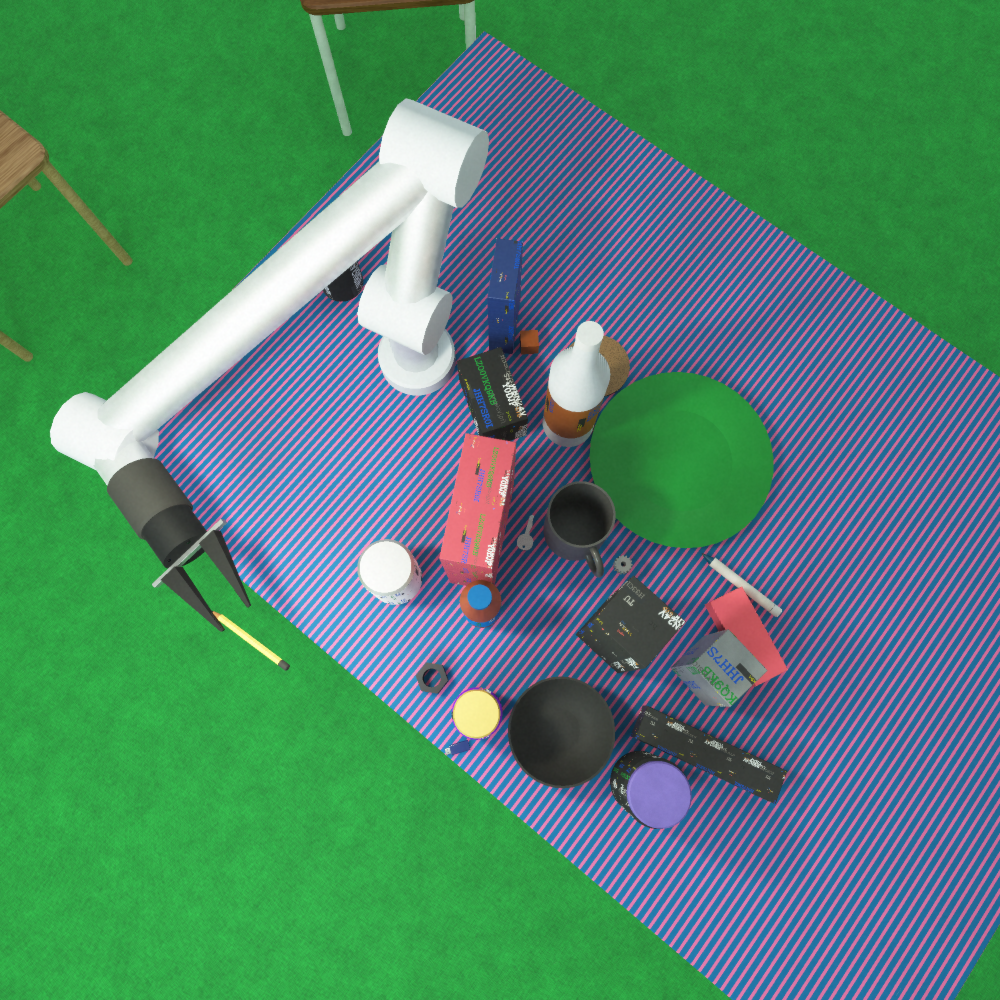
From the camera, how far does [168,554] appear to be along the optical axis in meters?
0.963

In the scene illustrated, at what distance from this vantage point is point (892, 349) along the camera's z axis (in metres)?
1.208

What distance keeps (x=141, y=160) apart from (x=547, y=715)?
2.123 m

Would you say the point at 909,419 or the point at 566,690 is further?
the point at 909,419

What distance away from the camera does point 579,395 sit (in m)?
0.982

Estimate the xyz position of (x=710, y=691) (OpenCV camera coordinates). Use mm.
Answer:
(264, 240, 994)

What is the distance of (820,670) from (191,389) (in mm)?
913

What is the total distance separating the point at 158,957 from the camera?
183.4 centimetres

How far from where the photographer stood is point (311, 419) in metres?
1.183

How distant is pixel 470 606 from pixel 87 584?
1.464 metres

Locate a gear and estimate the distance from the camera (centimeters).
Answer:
[621, 568], 111.3 centimeters

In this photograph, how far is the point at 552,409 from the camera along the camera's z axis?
106.3cm

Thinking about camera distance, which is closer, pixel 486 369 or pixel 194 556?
pixel 194 556

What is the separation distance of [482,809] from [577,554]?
1075mm

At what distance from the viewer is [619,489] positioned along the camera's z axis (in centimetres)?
114.5

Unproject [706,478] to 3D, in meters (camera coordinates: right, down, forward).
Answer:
(0.301, -0.031, 1.156)

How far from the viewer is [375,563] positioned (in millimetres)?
1020

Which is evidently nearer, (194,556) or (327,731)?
(194,556)

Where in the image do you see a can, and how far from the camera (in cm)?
[389, 571], 101.8 cm
